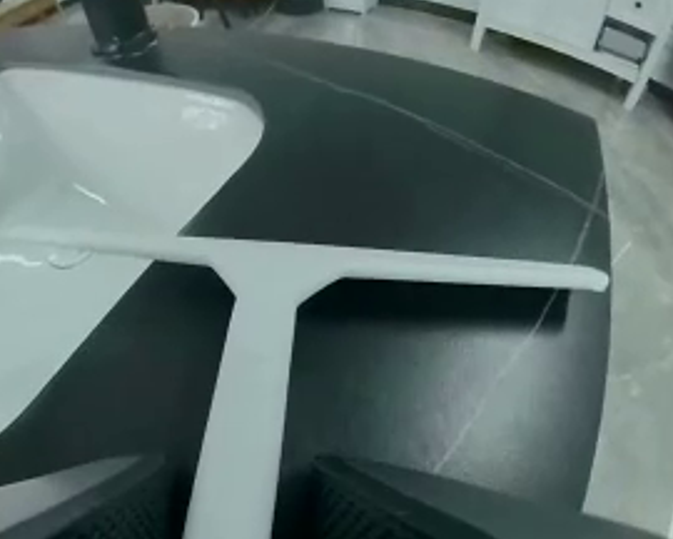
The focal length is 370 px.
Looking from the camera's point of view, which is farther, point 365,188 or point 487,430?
point 365,188

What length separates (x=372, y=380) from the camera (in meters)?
0.13

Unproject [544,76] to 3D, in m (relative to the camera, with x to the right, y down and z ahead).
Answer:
(1.146, -1.008, 1.851)

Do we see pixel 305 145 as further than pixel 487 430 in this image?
Yes

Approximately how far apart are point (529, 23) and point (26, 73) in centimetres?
224.1

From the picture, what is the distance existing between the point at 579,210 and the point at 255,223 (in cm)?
16.5

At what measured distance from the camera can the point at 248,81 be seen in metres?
0.24

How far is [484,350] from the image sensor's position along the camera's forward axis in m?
0.14

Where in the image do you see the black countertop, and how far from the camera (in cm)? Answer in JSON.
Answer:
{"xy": [454, 160], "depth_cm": 20.2}

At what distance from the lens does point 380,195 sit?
0.18m

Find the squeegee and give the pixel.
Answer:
[250, 350]

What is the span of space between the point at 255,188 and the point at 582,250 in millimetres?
161

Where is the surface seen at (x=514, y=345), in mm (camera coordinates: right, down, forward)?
(68, 28, 141)

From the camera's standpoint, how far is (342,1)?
215.8 cm

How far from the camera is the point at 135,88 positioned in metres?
0.25

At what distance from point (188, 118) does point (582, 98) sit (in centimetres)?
217.6

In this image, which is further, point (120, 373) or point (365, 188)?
point (365, 188)

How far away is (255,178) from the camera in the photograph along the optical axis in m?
0.19

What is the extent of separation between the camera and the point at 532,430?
12.3cm
